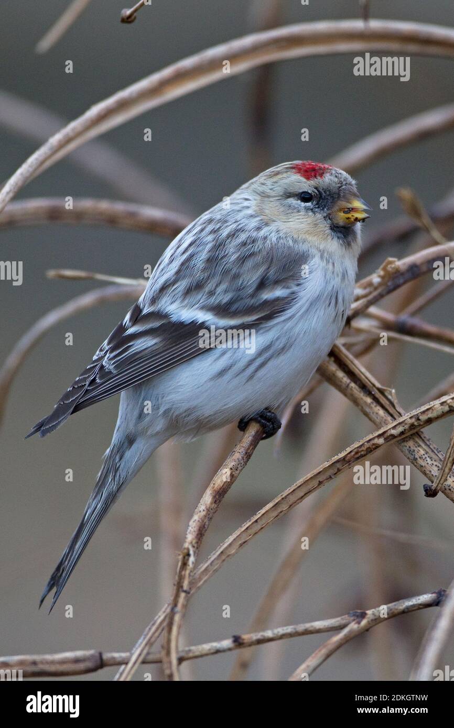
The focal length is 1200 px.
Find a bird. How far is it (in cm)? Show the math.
Location: (224, 324)
Endpoints: (41, 601), (347, 175)
Size in the image = sqrt((347 - 41)^2 + (601 - 175)^2) = 525 px
True size ≈ 13.9 cm
Distance = focal length * true size / size in the image = 1200 * 13.9 / 525 = 31.8 cm
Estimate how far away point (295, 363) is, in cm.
31.0
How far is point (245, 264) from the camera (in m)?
0.32
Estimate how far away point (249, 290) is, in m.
0.32
